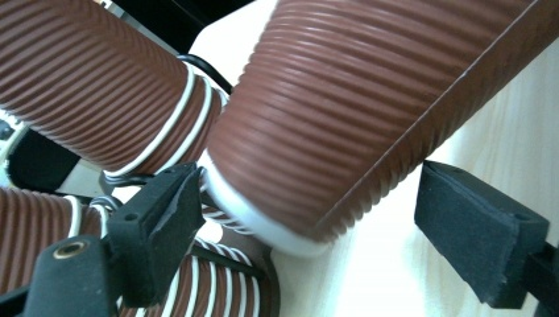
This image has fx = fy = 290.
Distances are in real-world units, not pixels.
point-to-point distance the spot at (x=327, y=189)–the spot at (x=177, y=248)	0.05 metres.
the spot at (x=177, y=248) depth (from camera)	0.08 metres.
the spot at (x=299, y=103) z-depth	0.09 metres.
viewer distance to the spot at (x=327, y=189)	0.09 metres.
depth of the spot at (x=307, y=215)	0.10 metres.
nearest to cam (the spot at (x=402, y=46)|the spot at (x=179, y=89))	The spot at (x=402, y=46).
the spot at (x=430, y=229) depth from viewpoint	0.09 metres.
